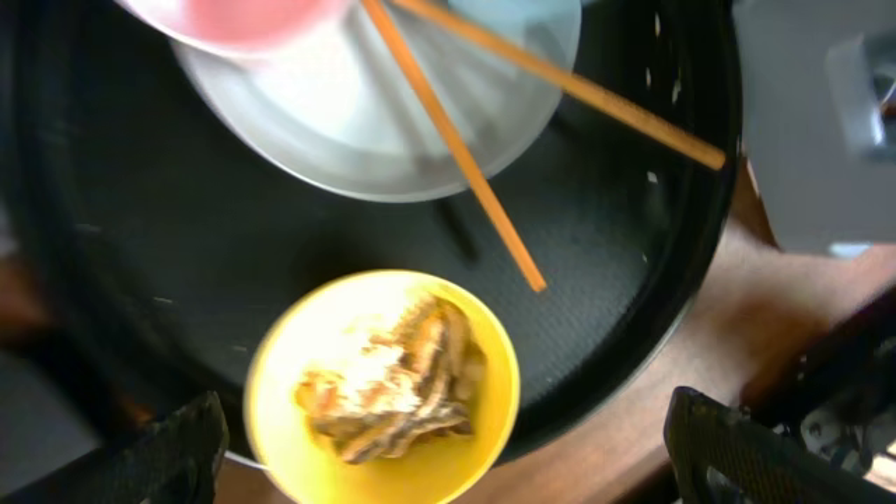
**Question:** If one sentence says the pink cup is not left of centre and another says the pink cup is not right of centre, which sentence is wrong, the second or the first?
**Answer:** the first

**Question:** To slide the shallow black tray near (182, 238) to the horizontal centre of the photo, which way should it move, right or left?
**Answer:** right

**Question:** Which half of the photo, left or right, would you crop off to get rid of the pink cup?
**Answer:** left

